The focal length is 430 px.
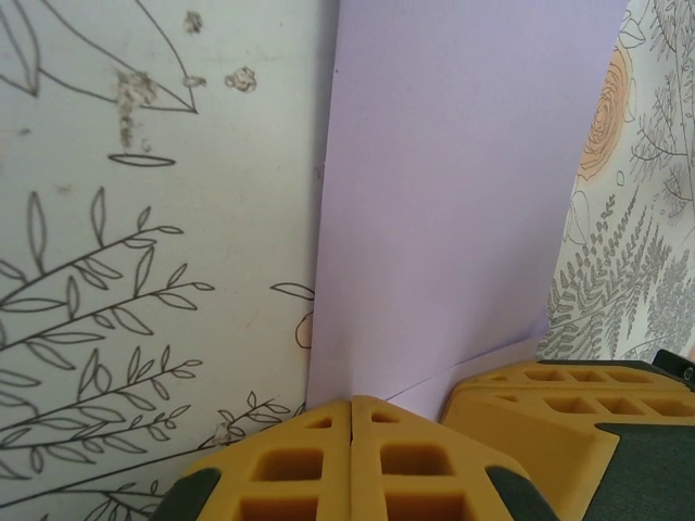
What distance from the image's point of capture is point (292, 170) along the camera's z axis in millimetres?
70

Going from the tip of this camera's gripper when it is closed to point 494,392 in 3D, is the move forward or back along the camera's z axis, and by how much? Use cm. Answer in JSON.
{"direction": "forward", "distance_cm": 2.1}

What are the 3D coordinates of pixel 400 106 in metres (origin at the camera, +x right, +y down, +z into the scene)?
(0.010, -0.028, 0.078)

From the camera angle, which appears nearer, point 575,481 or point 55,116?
point 55,116

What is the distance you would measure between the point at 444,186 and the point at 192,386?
64 mm

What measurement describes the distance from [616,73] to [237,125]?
4.97 inches

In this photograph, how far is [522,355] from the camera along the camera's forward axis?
14.2 cm

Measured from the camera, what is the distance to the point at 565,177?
126 millimetres

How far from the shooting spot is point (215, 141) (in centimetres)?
6.1

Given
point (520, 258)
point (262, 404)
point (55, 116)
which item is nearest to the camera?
point (55, 116)

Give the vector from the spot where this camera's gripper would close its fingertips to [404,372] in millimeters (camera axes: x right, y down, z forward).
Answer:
(13, -8, 10)

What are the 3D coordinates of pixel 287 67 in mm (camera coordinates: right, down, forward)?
(-8, -29, 64)

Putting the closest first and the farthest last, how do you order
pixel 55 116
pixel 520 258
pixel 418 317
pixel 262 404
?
pixel 55 116, pixel 262 404, pixel 418 317, pixel 520 258

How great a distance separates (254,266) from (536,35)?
8.4 centimetres

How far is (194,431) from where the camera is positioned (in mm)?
72

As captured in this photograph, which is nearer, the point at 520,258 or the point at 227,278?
the point at 227,278

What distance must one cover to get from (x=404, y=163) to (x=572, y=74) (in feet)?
0.212

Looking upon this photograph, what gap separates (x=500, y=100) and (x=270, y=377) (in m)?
0.077

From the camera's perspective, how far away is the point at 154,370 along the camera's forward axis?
0.212 feet

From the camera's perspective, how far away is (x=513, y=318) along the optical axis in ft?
0.429

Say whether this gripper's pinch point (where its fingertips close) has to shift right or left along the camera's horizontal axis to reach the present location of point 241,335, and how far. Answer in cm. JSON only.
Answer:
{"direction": "left", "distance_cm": 1.9}

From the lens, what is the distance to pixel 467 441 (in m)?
0.070

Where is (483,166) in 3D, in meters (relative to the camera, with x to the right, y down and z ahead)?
(0.033, -0.022, 0.099)

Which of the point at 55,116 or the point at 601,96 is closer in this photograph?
the point at 55,116

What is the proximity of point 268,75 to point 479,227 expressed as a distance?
0.064 meters

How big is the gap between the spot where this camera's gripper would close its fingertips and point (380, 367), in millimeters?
13

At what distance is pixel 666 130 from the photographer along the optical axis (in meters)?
0.171
